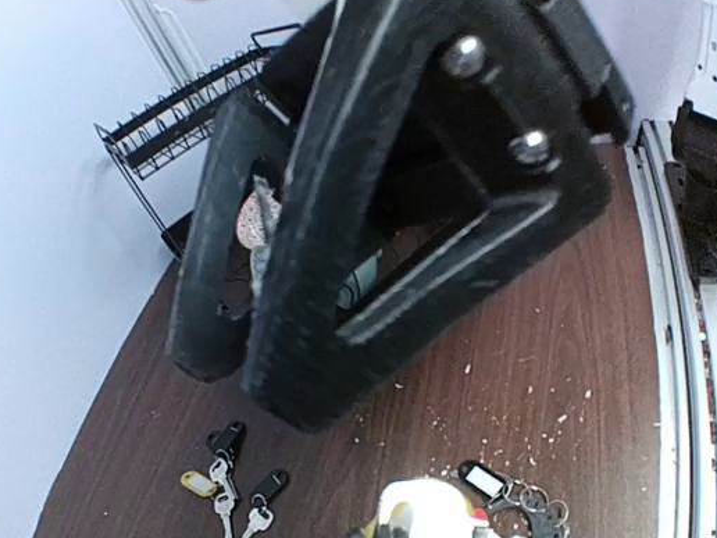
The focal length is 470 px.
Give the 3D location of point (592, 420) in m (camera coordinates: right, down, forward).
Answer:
(0.199, 0.126, 0.349)

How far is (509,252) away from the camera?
0.081 m

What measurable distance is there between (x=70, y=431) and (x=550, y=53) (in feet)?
2.301

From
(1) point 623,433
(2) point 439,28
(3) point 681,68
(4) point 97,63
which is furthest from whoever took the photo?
(4) point 97,63

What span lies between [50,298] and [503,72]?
65.8cm

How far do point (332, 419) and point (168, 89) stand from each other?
83.6 cm

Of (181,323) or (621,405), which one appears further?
(621,405)

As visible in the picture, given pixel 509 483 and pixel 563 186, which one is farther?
pixel 509 483

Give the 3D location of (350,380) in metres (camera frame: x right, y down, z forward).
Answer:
(-0.001, 0.017, 0.071)

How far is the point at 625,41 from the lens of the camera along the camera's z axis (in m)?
0.530

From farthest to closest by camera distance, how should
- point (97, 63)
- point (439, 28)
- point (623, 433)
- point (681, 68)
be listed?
1. point (97, 63)
2. point (681, 68)
3. point (623, 433)
4. point (439, 28)

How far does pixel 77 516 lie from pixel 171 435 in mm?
179

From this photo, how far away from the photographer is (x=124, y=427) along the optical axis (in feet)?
1.749

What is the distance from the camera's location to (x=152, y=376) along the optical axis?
22.82 inches

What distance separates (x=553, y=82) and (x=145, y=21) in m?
0.828

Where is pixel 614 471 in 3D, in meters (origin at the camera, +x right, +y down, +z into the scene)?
(0.206, 0.160, 0.311)

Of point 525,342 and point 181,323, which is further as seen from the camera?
point 525,342

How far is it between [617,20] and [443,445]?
1.919ft

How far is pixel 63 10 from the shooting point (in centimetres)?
54.5

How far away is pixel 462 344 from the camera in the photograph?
451 millimetres

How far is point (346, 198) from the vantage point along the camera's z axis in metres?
0.067

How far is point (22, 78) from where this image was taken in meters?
0.502

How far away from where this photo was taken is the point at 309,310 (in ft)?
0.218
